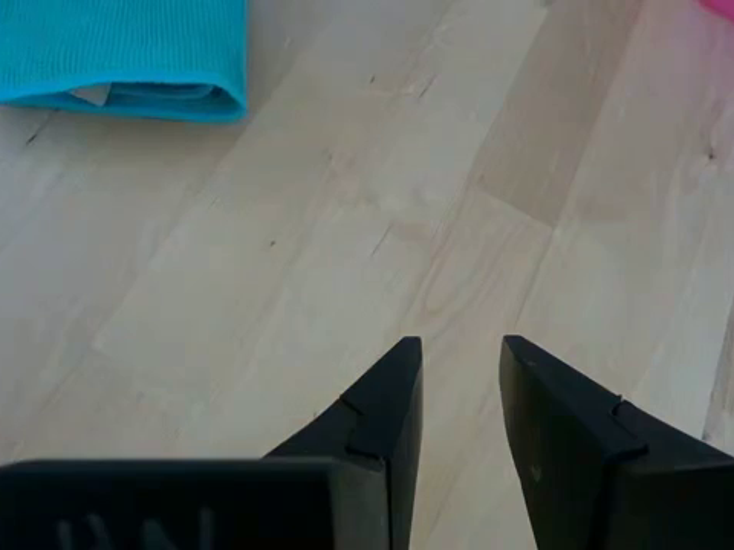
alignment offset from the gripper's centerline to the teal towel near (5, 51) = 6.5 inches left / 2.9 inches up.
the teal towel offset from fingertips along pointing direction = 4.3 inches.
